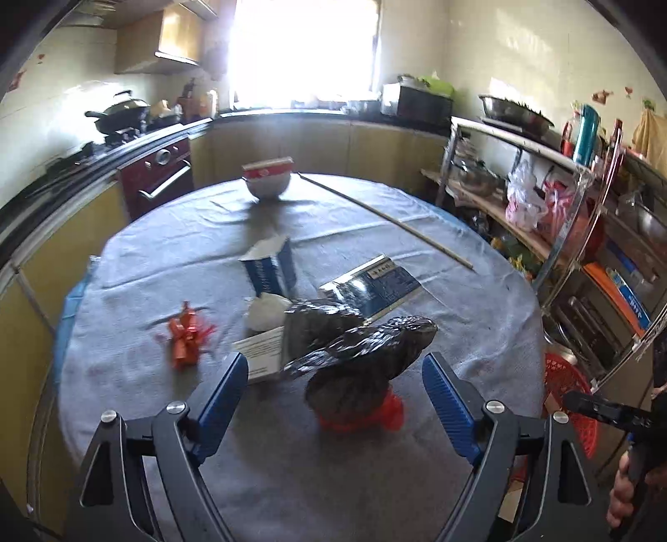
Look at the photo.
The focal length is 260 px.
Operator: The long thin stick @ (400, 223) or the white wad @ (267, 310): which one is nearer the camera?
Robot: the white wad
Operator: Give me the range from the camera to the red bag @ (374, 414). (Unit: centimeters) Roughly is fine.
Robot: 19 centimeters
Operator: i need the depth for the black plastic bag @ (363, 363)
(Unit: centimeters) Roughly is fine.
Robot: 17 centimeters
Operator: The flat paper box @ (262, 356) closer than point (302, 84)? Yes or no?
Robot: yes
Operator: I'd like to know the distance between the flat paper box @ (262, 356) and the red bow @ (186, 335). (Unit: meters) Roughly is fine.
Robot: 0.10 meters
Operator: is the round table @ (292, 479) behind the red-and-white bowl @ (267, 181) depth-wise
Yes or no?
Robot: no
